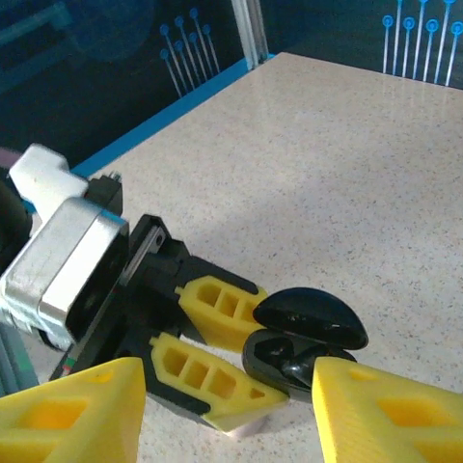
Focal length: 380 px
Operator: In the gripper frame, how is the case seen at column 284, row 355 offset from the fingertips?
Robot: right: 0.9 inches, down: 1.5 inches and forward: 1.8 inches
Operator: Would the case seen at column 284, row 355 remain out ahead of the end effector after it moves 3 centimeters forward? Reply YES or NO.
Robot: YES
